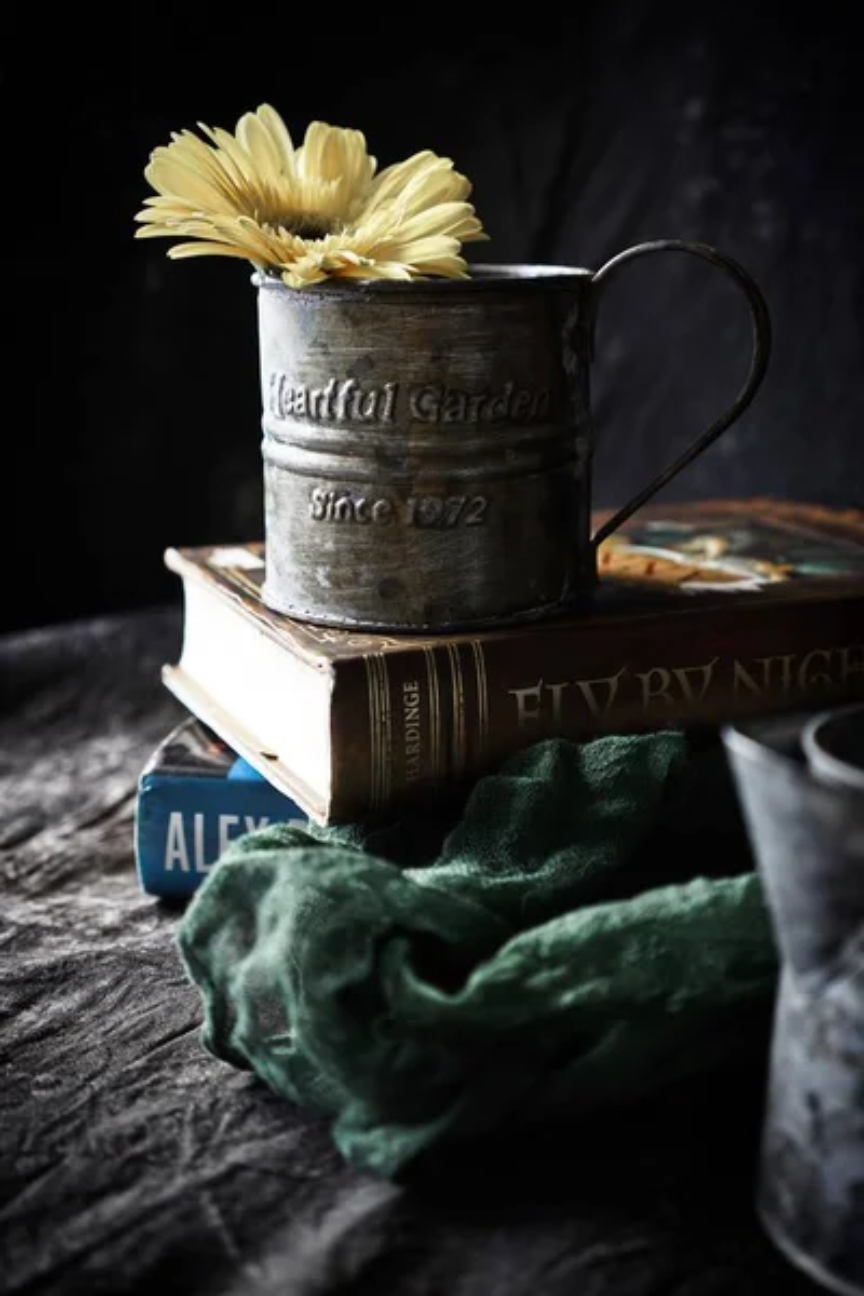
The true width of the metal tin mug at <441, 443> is 4 inches.
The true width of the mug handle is 2 inches.
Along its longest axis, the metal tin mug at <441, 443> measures 6 inches.
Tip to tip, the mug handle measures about 3 inches.
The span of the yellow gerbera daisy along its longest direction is 3 inches.
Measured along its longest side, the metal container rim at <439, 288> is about 3 inches.
